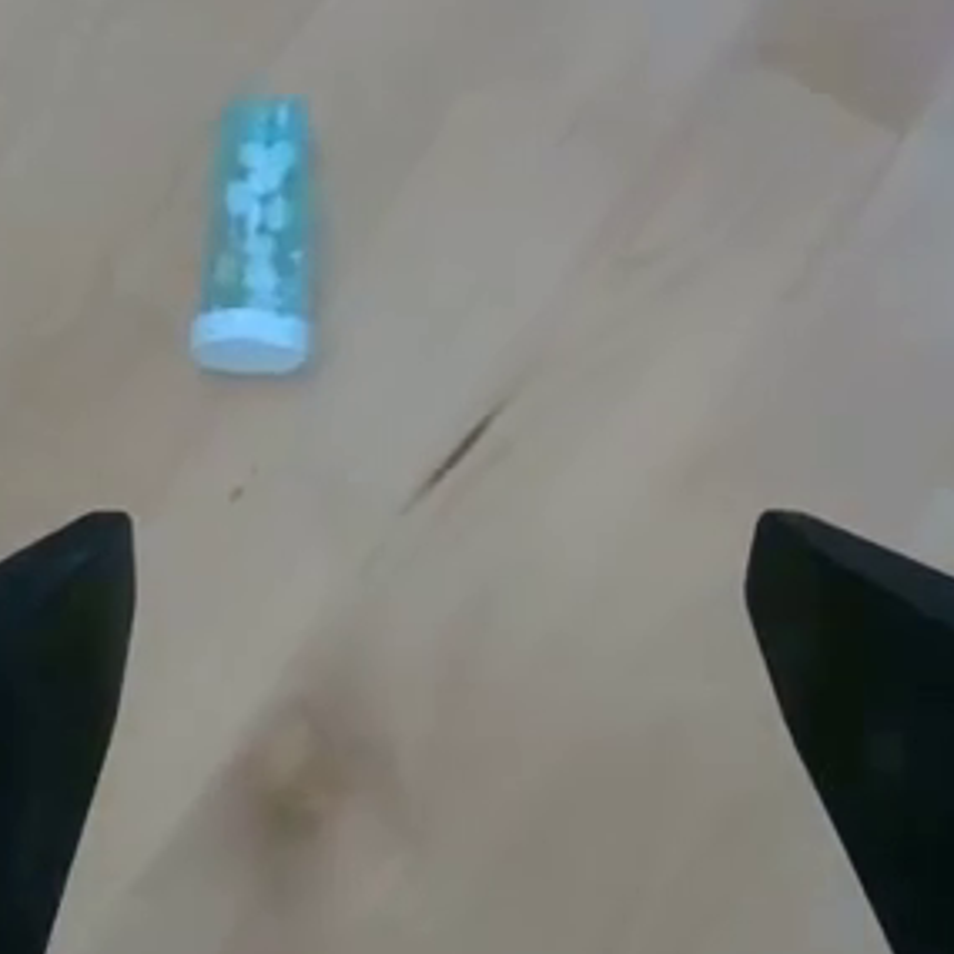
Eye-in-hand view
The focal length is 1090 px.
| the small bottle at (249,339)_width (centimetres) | 2.3 |
